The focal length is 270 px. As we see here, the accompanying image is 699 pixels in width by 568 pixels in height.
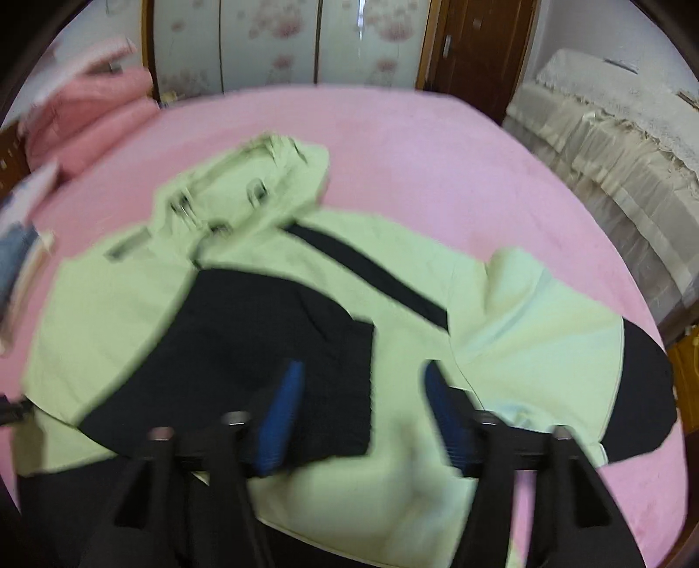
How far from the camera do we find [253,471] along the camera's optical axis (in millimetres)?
62

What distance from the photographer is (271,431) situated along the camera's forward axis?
0.078 metres

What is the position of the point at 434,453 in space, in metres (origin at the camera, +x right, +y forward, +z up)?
(0.058, 0.167, -0.116)

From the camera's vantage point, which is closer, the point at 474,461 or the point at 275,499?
the point at 474,461

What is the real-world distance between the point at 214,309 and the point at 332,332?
0.344 ft

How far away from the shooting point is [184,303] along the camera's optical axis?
217 mm

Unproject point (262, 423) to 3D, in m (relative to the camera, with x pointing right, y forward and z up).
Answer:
(-0.030, 0.077, -0.042)

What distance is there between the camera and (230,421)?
0.247 ft

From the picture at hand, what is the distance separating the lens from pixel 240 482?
0.051m

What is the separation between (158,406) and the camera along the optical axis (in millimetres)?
151

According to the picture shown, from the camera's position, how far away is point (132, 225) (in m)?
0.286

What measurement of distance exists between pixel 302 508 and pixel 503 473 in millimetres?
147

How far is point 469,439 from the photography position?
70 mm

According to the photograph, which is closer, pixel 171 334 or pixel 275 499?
pixel 275 499

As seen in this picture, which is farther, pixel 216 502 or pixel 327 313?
pixel 327 313

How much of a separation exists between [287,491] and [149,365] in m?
0.147

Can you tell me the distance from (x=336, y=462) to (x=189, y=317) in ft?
0.554

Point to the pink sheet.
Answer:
[437, 144]
